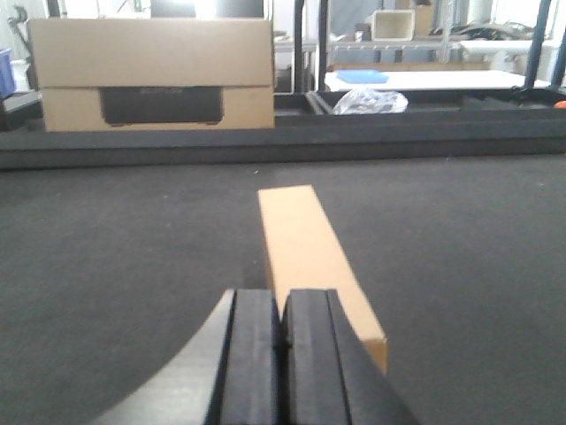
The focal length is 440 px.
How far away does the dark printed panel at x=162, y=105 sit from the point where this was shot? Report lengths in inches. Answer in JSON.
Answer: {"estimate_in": 35.7}
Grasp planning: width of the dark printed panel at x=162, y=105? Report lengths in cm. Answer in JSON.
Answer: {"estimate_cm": 7.2}
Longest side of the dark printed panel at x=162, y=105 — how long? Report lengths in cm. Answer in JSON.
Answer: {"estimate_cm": 24.2}
